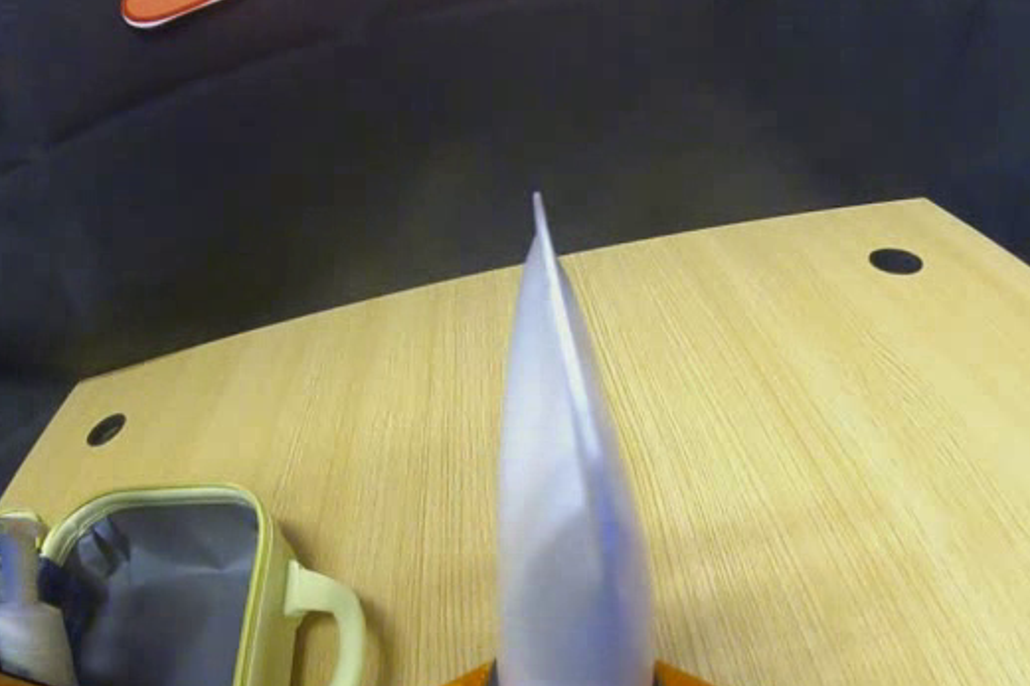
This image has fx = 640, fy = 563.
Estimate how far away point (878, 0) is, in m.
0.440
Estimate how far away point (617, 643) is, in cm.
10.3
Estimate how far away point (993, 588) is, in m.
0.296
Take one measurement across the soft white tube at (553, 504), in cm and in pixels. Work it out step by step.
True size ≈ 2.4 cm
Edges: (497, 504), (633, 504)
Size in the image = 633 - 497 = 136 px
